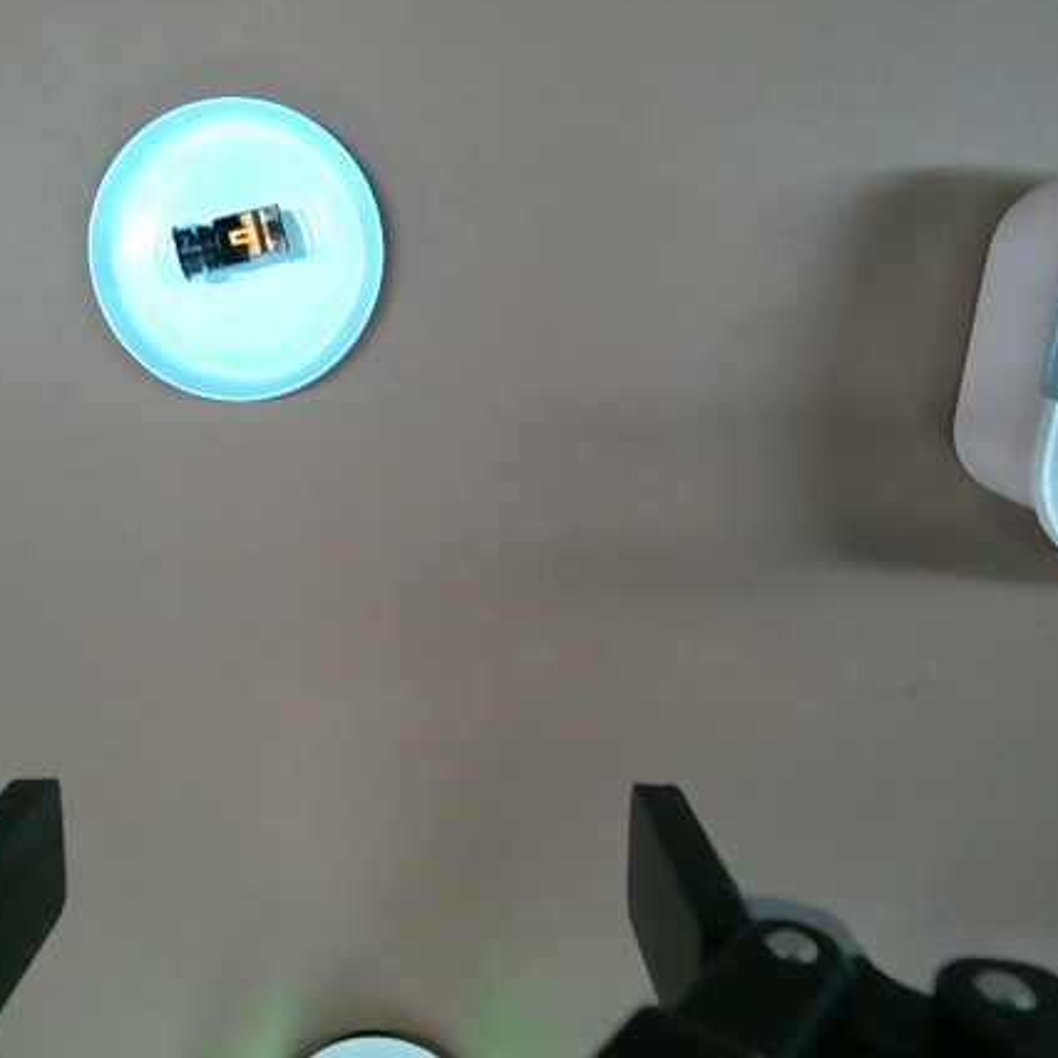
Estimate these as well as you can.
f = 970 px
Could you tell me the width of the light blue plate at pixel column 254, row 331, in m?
0.185 m
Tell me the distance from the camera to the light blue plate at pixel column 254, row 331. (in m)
0.615 m
